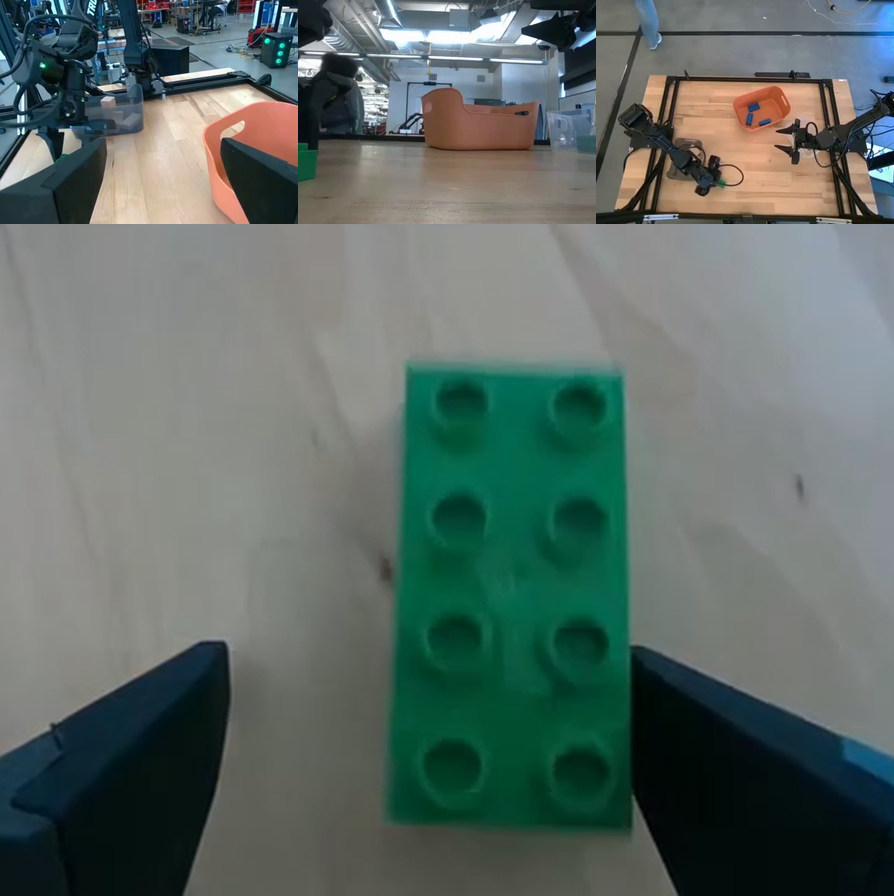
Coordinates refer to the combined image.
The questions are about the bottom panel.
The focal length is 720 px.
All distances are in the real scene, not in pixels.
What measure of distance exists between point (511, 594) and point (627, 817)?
3.2cm

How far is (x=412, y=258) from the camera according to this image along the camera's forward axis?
0.148 metres

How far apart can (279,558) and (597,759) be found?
0.234 ft

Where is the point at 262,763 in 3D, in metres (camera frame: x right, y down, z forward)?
(-0.034, 0.037, 0.127)

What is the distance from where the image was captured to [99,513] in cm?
13.5

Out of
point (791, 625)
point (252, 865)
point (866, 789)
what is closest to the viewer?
point (866, 789)

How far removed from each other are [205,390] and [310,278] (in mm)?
32

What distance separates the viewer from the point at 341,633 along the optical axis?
0.135 m

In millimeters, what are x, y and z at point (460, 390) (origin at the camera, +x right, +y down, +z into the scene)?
(2, -25, 106)

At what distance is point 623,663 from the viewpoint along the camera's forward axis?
0.098 meters

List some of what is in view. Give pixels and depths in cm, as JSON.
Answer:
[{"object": "green studded block", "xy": [508, 598], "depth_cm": 10.0}]

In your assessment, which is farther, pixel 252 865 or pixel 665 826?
pixel 252 865

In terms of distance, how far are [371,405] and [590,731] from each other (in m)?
0.078

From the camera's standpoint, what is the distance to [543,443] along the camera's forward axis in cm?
10.5

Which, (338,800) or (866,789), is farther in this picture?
(338,800)

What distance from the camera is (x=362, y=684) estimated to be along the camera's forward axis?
133mm

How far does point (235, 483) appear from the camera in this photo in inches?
5.49

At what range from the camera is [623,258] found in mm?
153
